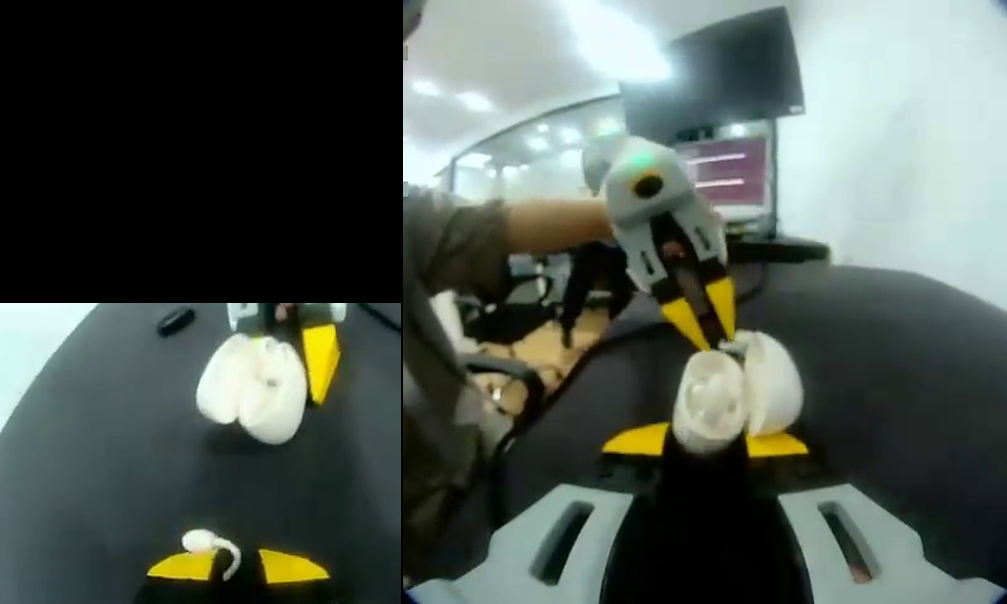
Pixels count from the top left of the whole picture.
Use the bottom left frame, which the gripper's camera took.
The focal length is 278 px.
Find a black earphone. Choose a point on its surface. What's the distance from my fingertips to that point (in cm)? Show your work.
Where the fingertips would meet: at (233, 529), depth ≈ 12.4 cm
Black earphone: at (174, 322), depth ≈ 29.6 cm
Ahead = object depth - fingertip depth = 29.6 - 12.4 = 17.2 cm
Right of the fingertips ≈ -7.1 cm
Down from the fingertips ≈ -16.5 cm
Distance = √(ahead² + right² + down²) = √(17.2² + (-7.1)² + (-16.5)²) = 24.9 cm
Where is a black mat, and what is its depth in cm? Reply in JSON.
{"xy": [100, 480], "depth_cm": 19.8}
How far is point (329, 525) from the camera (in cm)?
11.9
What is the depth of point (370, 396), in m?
0.15
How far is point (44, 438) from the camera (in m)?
0.29
